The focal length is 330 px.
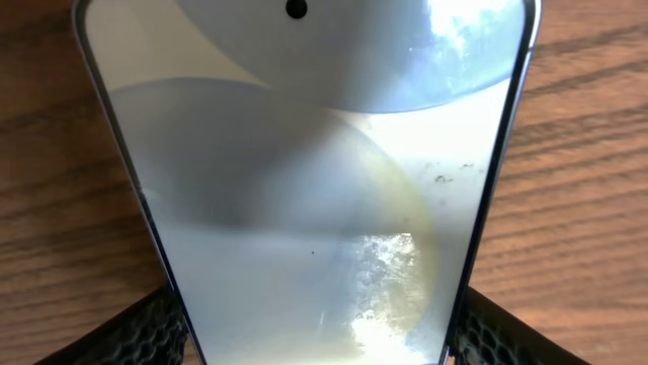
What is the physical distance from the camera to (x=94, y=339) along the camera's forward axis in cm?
6.1

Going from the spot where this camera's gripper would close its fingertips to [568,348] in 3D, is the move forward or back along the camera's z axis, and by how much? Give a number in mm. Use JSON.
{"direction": "forward", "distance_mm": 38}

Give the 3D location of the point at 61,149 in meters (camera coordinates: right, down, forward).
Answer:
(-0.057, -0.007, 0.070)

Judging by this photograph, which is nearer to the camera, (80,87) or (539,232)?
(80,87)

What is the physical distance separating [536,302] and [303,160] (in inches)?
4.13

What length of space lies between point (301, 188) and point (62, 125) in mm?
51

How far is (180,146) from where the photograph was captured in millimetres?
62

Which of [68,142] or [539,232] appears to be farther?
[539,232]

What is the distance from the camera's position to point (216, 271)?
8.0 centimetres

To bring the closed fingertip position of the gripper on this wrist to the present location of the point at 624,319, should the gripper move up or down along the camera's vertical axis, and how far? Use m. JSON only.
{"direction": "down", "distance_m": 0.019}

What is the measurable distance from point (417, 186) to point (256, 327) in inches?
2.33

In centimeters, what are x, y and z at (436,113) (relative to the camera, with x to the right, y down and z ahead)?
(2.0, -1.3, 5.9)

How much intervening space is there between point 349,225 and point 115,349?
0.05 meters

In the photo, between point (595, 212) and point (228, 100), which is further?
point (595, 212)

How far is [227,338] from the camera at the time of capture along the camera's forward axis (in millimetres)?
93

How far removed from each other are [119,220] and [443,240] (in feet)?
0.26

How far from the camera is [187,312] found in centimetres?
8.8

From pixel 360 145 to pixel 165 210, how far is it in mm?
43

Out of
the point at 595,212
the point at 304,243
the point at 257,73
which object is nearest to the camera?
the point at 257,73

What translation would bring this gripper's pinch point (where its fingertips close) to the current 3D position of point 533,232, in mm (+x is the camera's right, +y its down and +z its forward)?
(63, -19, 2)

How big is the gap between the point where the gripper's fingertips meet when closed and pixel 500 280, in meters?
0.06

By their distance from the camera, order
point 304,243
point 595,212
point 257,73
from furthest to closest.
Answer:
point 595,212 > point 304,243 > point 257,73

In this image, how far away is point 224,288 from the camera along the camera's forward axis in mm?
83

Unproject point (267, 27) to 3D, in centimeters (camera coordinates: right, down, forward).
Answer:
(-0.9, -2.4, 5.2)

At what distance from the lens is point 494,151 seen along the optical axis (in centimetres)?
6.4

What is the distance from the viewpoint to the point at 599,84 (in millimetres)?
74

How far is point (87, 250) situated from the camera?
0.276ft
